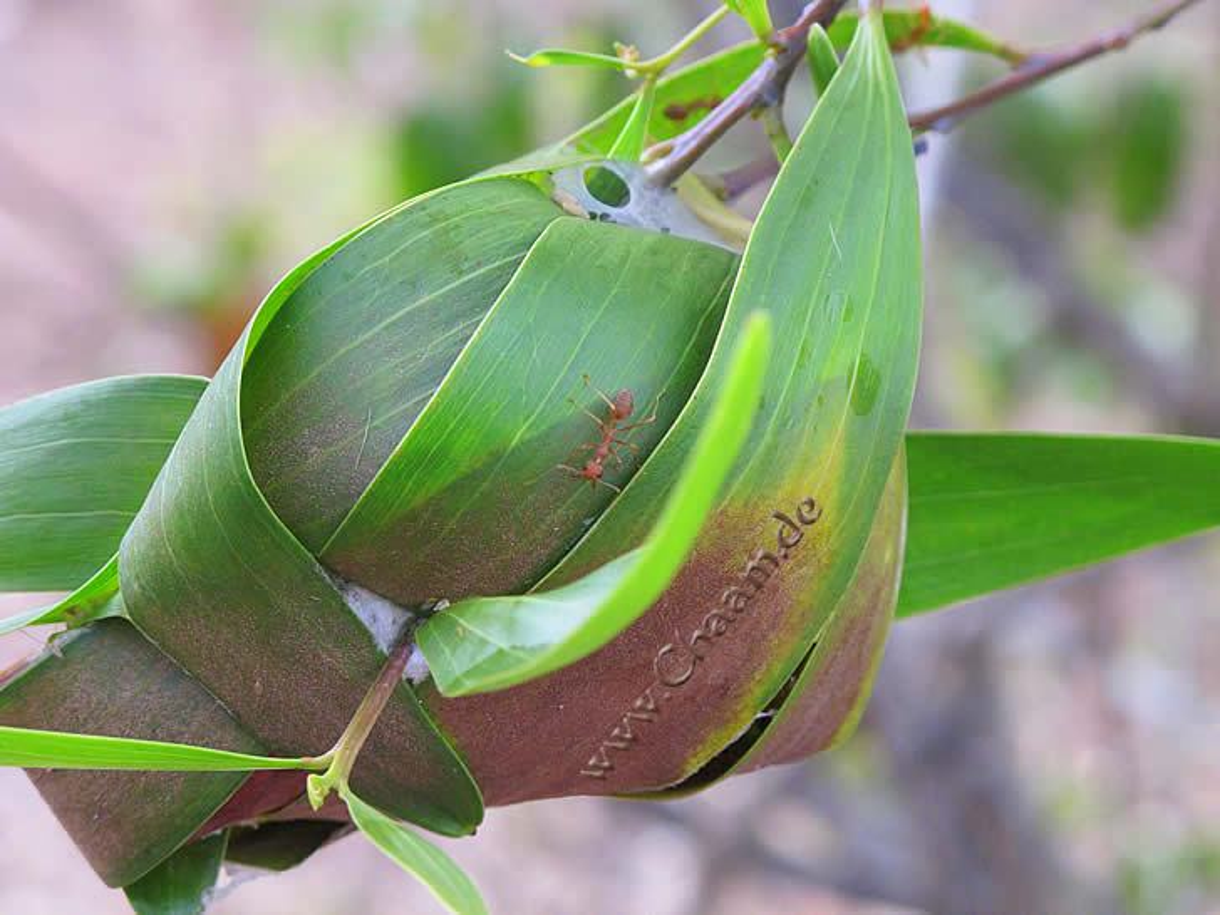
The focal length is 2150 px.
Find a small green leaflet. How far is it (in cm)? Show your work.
Location: (615, 585)
Edges: (444, 692), (770, 344)
Apparent span = sqrt((770 - 444)^2 + (692 - 344)^2) = 477 px
Actual span ≈ 3.5 cm
Distance = focal length * actual span / apparent span = 2150 * 3.5 / 477 = 15.8 cm
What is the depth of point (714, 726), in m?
0.209
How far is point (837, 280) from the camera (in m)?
0.197
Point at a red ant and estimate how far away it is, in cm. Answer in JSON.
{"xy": [609, 436], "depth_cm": 19.3}
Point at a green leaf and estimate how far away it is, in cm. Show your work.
Location: (785, 466)
Edges: (604, 788), (878, 24)
Apparent span = sqrt((878 - 604)^2 + (788 - 24)^2) = 812 px
Actual span ≈ 7.5 cm
Distance = focal length * actual span / apparent span = 2150 * 7.5 / 812 = 19.9 cm
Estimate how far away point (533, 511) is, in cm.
19.6
